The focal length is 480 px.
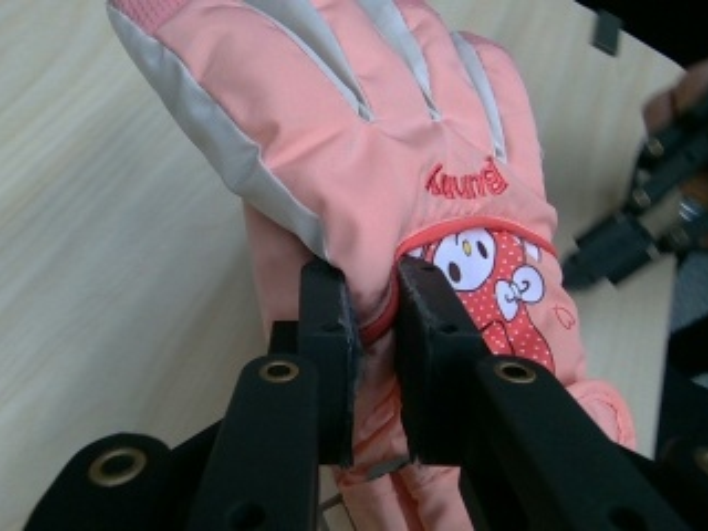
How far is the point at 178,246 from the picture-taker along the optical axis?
0.207 m

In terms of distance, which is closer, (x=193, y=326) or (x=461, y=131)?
(x=461, y=131)

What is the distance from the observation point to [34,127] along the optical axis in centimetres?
20.8

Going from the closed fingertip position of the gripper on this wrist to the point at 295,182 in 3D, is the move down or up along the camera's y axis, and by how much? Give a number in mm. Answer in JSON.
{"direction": "up", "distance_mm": 23}

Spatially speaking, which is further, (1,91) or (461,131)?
(1,91)

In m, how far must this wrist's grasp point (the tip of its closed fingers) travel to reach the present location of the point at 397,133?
0.039

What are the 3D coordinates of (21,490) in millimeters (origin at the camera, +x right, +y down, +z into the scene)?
(-115, 78, 157)

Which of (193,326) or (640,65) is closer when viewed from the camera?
(193,326)

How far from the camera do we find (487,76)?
0.564 feet

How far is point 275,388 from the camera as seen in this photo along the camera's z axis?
2.61 inches

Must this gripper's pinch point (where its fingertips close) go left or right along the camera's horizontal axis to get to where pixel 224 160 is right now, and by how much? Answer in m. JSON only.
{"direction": "left", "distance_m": 0.030}

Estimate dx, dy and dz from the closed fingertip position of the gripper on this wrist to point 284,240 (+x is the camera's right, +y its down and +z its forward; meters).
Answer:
(-0.021, -0.013, 0.007)

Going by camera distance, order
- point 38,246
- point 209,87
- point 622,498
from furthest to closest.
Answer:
point 38,246, point 209,87, point 622,498

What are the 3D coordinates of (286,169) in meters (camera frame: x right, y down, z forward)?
(-0.014, -0.019, 0.096)

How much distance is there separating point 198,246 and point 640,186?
19.6 cm

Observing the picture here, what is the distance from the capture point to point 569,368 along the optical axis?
0.123m

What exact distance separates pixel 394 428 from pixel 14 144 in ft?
0.681

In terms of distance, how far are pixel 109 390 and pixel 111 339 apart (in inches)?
0.78

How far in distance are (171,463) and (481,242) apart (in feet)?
0.290

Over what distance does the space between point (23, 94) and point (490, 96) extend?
0.207 metres

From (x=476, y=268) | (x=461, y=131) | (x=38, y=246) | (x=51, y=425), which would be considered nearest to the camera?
(x=476, y=268)

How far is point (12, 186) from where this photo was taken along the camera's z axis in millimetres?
195

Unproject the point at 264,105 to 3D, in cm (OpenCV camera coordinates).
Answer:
(-1.8, -3.2, 9.5)

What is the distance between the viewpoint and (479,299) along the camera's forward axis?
0.370 ft

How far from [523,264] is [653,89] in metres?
0.334

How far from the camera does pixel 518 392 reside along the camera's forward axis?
0.220ft

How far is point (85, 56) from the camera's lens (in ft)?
0.756
